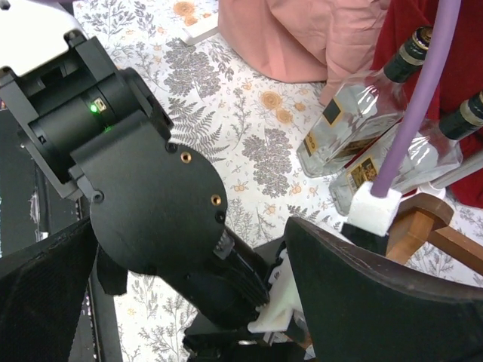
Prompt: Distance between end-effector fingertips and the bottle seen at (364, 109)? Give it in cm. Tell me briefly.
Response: Around 33.3 cm to the bottle seen at (364, 109).

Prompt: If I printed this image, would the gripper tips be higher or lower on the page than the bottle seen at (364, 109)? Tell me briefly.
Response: In the image, the gripper tips appear lower than the bottle seen at (364, 109).

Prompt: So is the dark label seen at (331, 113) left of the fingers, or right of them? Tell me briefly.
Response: Looks like right.

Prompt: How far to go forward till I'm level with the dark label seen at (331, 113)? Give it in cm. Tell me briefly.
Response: The dark label seen at (331, 113): 27.3 cm.

